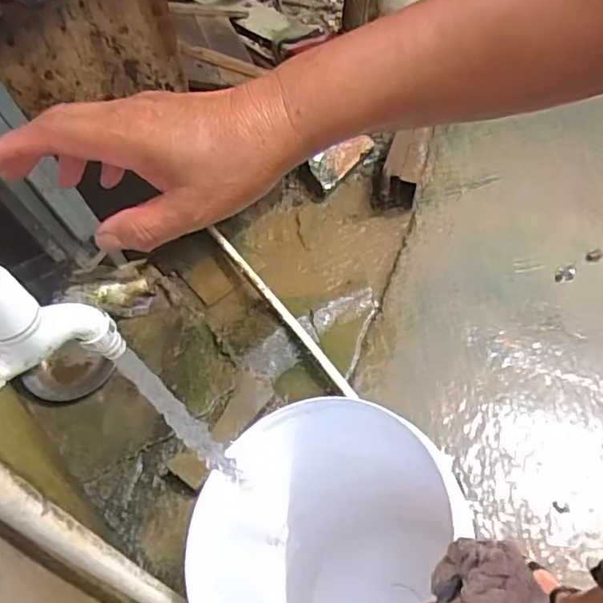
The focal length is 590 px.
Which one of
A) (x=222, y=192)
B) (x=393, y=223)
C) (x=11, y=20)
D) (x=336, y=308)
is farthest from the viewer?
(x=393, y=223)

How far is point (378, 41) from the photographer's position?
286 mm

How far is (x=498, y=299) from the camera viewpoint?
4.559 ft

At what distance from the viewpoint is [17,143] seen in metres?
0.29

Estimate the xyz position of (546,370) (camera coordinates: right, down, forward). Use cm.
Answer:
(54.2, 15.3, 130.2)

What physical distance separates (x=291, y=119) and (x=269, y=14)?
141.6cm

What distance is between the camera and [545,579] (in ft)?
3.57

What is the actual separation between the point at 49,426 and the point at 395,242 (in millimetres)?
878

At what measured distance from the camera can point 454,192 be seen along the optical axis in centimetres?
149.4

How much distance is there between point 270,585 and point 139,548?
1.006ft

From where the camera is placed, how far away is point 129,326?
45.28 inches

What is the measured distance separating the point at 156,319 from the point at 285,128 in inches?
36.28

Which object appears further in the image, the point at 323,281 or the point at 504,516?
the point at 323,281

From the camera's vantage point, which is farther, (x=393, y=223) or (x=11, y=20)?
(x=393, y=223)

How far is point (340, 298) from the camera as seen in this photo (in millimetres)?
1358

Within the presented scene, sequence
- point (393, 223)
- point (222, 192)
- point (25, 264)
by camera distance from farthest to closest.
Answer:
point (393, 223) > point (25, 264) > point (222, 192)

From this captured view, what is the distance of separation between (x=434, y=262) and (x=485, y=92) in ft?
3.79

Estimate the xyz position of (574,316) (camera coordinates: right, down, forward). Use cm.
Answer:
(64.3, 3.5, 138.2)

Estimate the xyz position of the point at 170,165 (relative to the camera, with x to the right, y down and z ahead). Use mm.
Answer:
(-66, -68, 291)

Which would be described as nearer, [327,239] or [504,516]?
[504,516]

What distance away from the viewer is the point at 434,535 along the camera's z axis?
833 millimetres

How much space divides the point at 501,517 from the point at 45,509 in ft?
3.25

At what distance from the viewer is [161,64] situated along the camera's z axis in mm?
973
